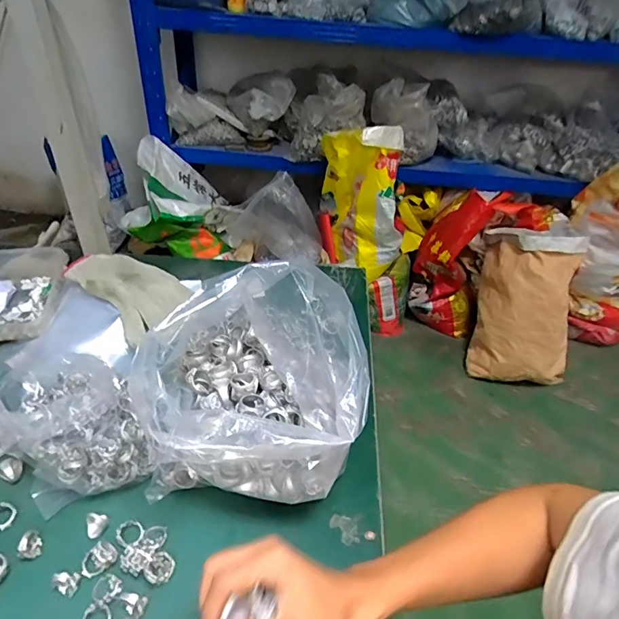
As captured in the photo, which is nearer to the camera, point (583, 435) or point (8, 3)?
point (8, 3)

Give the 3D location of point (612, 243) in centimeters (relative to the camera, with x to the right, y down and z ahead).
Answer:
(111.3, -24.3, 163.5)

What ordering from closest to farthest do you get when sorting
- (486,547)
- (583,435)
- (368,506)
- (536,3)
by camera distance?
1. (486,547)
2. (368,506)
3. (536,3)
4. (583,435)

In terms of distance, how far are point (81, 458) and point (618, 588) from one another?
0.44 metres

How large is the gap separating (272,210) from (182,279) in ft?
3.10

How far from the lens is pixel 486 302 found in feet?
5.12

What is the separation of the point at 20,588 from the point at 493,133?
1893mm

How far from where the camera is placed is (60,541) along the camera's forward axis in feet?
1.41

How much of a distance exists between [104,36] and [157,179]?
2.306 feet

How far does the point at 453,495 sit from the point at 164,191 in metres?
1.37

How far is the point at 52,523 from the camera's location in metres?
0.44

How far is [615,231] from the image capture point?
1618 mm

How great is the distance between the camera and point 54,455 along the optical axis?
0.43m

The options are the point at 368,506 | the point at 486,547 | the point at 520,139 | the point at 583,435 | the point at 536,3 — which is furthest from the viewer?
the point at 520,139

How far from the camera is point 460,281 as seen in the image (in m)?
1.74

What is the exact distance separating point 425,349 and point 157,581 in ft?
5.03

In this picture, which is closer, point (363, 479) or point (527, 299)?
point (363, 479)

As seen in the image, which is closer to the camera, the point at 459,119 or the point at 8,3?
the point at 8,3

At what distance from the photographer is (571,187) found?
1.75m

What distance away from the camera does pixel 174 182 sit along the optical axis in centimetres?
169.2

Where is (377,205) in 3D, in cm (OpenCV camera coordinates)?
(23.5, -36.0, 154.6)

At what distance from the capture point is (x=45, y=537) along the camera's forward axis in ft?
1.41

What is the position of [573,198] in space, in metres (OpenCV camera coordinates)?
(1.042, -0.437, 1.754)
